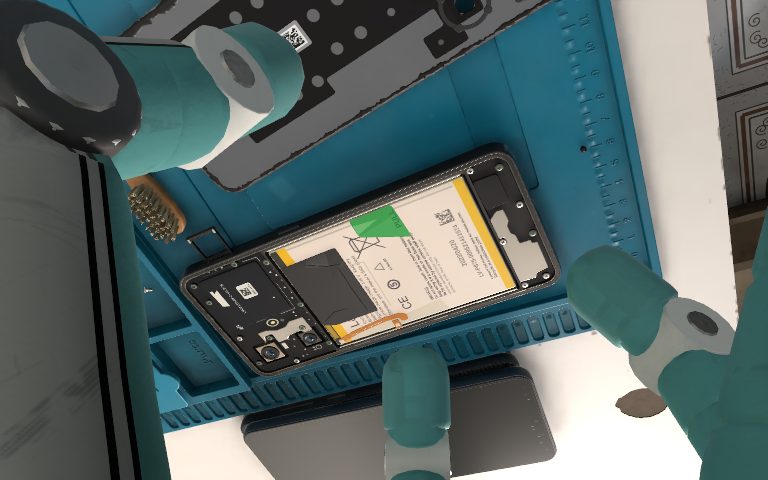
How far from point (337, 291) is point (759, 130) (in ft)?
3.356

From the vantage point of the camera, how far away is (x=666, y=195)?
262 millimetres

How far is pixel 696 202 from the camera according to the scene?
26.4cm

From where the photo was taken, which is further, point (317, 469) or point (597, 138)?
point (317, 469)

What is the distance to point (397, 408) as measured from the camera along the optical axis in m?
0.161

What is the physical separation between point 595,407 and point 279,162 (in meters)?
0.221

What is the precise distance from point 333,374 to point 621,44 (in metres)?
0.212

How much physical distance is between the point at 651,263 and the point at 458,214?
0.301ft

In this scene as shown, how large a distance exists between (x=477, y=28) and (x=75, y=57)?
0.177 m

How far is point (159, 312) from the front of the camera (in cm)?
31.1

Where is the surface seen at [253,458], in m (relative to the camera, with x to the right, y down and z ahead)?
(-0.081, 0.135, 0.387)

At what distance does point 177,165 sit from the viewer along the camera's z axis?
0.292 ft

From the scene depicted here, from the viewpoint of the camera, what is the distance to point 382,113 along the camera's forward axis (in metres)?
0.242

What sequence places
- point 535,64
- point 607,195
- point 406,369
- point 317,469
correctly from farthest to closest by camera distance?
point 317,469 → point 607,195 → point 535,64 → point 406,369

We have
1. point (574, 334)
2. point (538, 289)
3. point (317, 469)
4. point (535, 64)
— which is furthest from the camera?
point (317, 469)

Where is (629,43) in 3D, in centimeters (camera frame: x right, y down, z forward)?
(8.8, -7.1, 22.5)

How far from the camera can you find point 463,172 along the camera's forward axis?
0.814 ft

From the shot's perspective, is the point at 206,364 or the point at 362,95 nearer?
the point at 362,95

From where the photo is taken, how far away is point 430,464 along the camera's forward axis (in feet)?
0.513

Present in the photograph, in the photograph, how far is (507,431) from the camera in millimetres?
334

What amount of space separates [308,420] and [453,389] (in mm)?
81

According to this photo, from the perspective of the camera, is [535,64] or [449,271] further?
[449,271]

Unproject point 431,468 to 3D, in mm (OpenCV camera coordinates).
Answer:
(12, 57, 156)
